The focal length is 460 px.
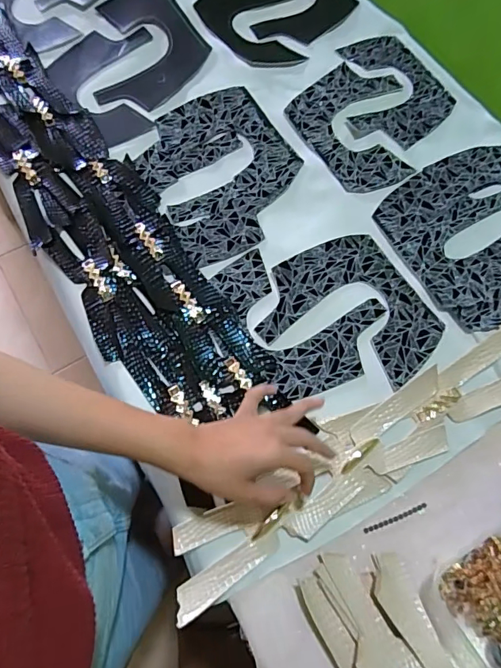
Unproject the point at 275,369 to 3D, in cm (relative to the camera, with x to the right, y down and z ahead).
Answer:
(2.7, 3.9, 52.0)

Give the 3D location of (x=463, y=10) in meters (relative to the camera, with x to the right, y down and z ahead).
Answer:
(0.388, -0.592, 0.843)

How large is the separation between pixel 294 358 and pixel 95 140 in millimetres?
386

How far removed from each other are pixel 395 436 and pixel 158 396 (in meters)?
0.26

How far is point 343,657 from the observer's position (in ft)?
1.41

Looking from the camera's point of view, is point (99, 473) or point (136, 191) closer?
point (99, 473)

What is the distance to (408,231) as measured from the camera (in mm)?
574

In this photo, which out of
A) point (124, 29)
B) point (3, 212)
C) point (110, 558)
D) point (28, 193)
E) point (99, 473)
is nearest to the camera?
point (110, 558)

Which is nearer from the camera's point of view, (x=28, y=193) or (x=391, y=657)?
(x=391, y=657)

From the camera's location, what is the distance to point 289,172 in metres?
0.58

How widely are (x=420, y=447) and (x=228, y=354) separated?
0.745 feet

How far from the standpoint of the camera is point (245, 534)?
1.515 feet

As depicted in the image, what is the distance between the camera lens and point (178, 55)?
62.7 centimetres

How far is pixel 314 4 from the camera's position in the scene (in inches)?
27.31

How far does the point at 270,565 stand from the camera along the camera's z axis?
1.496ft

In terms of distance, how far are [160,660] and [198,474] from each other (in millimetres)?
864

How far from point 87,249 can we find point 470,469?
0.49 m

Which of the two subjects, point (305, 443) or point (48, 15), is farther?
point (48, 15)

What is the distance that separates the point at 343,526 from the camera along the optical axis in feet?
1.56

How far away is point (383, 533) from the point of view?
0.48 metres

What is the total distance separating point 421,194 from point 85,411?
1.587 ft

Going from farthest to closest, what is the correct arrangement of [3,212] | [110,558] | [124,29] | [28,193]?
[3,212], [124,29], [28,193], [110,558]

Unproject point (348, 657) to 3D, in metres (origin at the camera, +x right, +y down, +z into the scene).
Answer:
(0.087, 0.290, 0.428)
